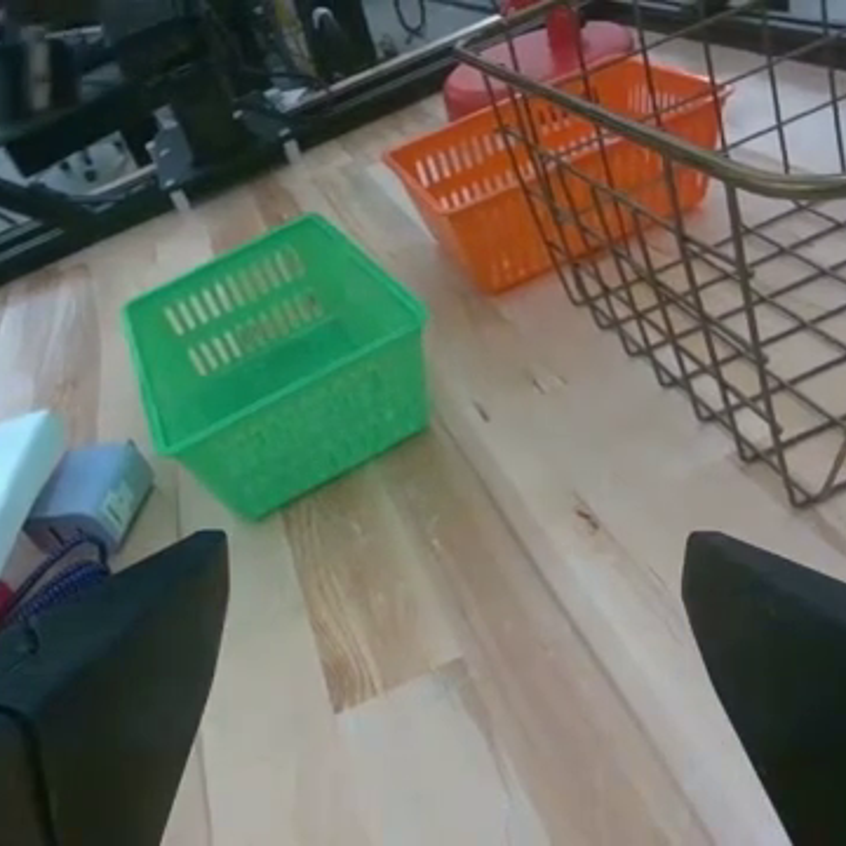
The approach-axis offset between the TCP and the green basket seen at column 276, row 337 is 308 millimeters.
Seen from the wrist camera, the green basket seen at column 276, row 337 is offset from the fingertips by 71 millimeters left.
